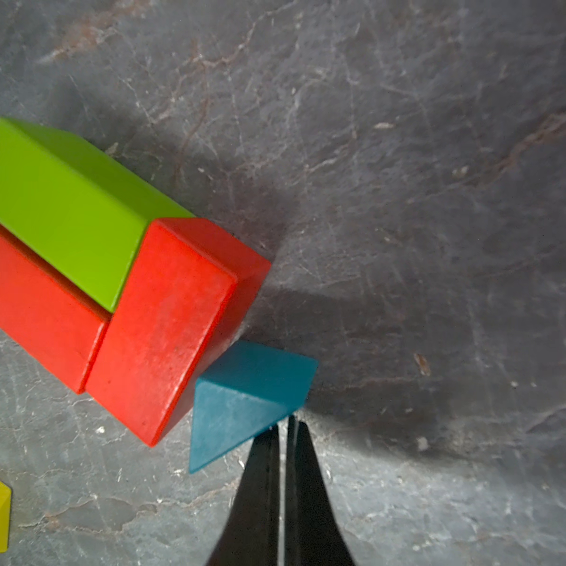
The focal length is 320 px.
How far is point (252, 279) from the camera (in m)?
0.094
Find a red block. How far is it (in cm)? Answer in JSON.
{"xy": [165, 319], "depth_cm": 9.0}
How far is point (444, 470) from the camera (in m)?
0.102
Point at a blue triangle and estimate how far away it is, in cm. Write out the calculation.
Position in the image: (244, 396)
Endpoints: (218, 359), (262, 432)
Span in the image = sqrt((262 - 218)^2 + (432 - 359)^2) = 85 px
Physical span ≈ 2.4 cm
Depth = focal length * physical span / span in the image = 320 * 2.4 / 85 = 9.0 cm
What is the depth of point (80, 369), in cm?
10.1
